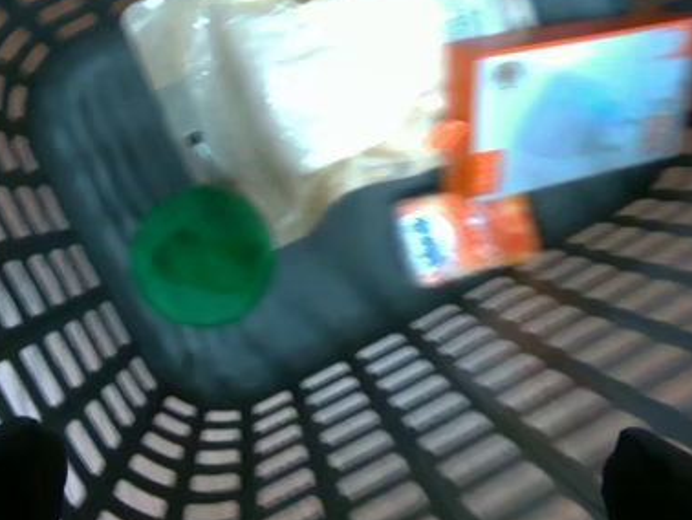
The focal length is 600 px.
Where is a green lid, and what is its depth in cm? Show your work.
Pixel: (200, 253)
Edges: (153, 307), (252, 207)
Apparent size = √((252 − 153)² + (307 − 207)²) = 141 px
Actual size ≈ 6.4 cm
Depth = focal length × actual size / apparent size = 600 × 6.4 / 141 = 27.2 cm
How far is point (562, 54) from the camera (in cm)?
29.6
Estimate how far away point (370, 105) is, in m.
0.31
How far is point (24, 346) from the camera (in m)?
0.24
